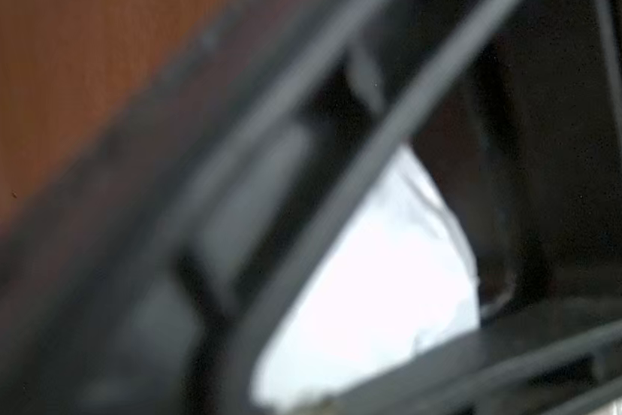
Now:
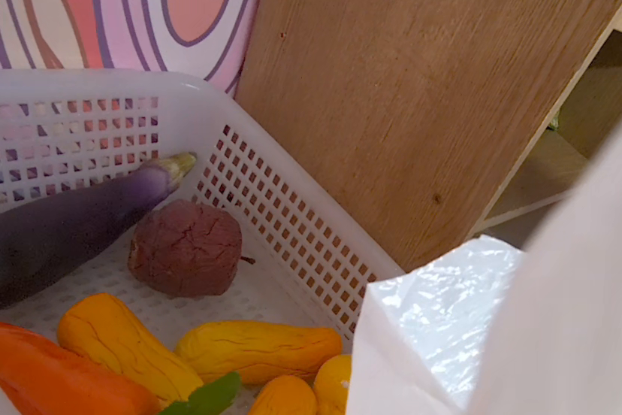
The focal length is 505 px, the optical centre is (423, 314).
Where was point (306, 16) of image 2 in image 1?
[27, 173]
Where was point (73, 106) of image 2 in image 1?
out of view
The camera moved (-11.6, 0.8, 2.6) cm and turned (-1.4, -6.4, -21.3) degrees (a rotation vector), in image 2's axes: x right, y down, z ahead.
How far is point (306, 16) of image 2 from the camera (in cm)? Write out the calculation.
Same point in image 1: (27, 173)
Lens distortion: small, but non-square pixels can throw off triangulation
Estimated depth ≈ 40.2 cm
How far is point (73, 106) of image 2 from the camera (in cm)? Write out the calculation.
Same point in image 1: out of view, so can't triangulate
Estimated depth ≈ 36.8 cm
